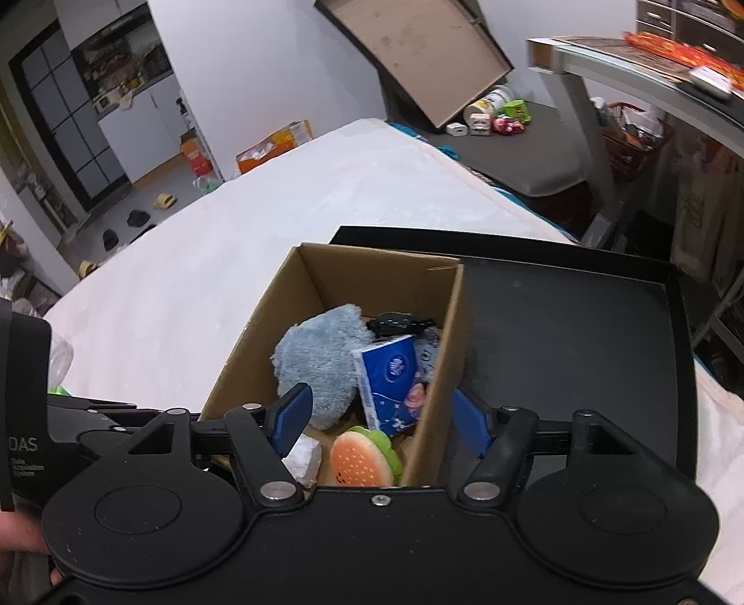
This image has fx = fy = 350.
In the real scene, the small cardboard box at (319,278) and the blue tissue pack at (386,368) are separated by 13.0 centimeters, point to point.
